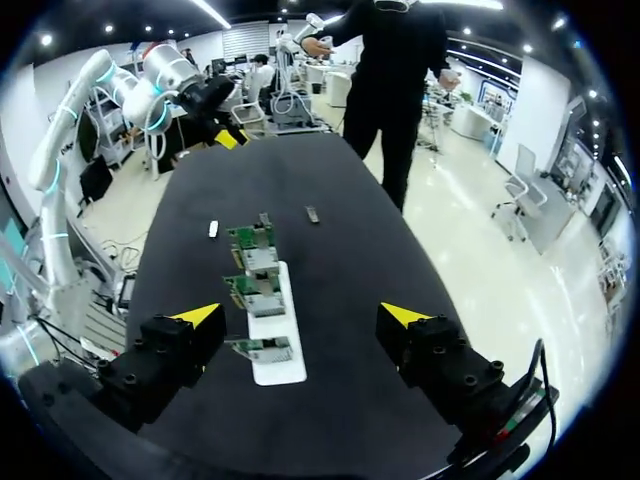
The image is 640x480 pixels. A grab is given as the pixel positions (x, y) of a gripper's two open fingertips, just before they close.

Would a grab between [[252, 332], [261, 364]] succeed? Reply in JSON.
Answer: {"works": true}

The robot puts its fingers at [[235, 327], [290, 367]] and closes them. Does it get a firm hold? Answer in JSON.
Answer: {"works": true}

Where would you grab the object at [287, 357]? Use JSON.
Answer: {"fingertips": [[257, 325], [267, 372]]}

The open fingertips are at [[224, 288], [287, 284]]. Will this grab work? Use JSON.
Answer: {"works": true}

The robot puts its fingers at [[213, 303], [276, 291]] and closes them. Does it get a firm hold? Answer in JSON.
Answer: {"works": false, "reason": "finger_hits_object"}

